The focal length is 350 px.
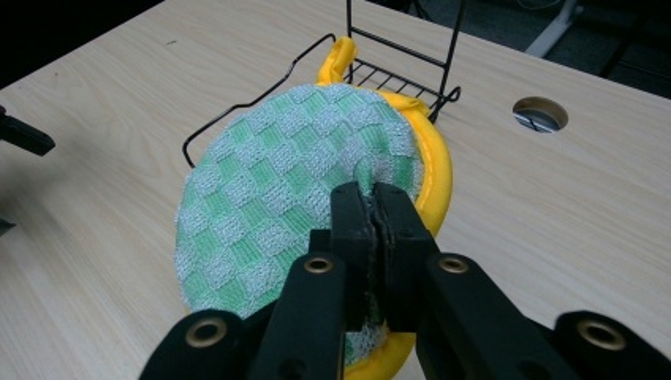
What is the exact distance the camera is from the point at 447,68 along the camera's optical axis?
0.29 metres

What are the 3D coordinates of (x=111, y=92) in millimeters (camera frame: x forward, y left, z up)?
(415, 271, 118)

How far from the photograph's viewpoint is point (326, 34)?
442 mm

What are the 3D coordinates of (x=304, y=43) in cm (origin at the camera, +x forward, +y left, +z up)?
(43.5, 3.8, 18.5)

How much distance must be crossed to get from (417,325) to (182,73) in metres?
0.44

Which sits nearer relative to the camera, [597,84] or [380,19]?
[597,84]

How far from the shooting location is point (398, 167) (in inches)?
4.90

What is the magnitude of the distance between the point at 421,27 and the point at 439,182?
364mm

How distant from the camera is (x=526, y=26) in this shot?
1.51 metres

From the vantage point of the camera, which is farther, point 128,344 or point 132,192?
point 132,192

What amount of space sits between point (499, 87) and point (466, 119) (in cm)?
6.1

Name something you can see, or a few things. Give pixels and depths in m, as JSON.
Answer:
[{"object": "pot holder", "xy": [293, 197], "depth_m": 0.122}, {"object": "rack", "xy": [393, 78], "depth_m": 0.382}]

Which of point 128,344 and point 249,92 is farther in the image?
point 249,92

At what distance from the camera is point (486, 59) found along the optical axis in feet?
1.27

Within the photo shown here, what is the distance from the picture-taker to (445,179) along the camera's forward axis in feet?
0.45

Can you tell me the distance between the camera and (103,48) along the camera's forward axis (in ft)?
1.55

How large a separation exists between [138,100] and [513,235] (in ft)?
1.37

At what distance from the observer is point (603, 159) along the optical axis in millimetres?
298
